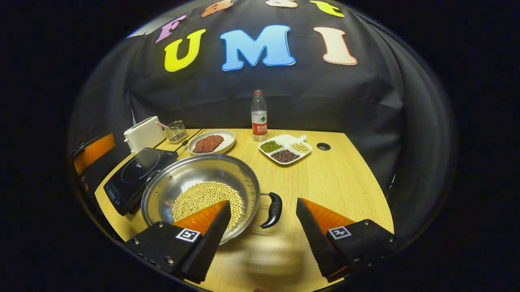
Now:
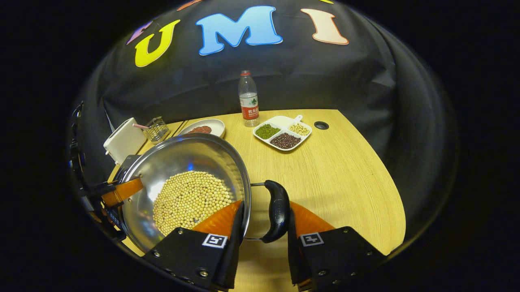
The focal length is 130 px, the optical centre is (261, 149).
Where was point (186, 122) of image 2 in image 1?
[203, 130]
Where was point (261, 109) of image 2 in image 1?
[270, 127]
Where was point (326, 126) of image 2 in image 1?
[328, 148]
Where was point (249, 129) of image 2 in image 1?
[256, 143]
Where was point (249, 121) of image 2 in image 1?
[257, 136]
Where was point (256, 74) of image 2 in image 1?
[268, 94]
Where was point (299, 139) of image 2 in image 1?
[297, 156]
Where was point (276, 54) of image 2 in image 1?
[289, 75]
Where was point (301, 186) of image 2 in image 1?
[289, 195]
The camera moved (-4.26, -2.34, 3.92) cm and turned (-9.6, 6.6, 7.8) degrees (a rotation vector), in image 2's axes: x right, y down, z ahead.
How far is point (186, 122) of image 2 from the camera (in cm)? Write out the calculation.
Same point in image 1: (203, 130)
Lens distortion: too large to triangulate
Depth ≈ 54.7 cm
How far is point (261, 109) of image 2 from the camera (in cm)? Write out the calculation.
Same point in image 1: (270, 127)
Lens distortion: too large to triangulate
Depth ≈ 53.9 cm
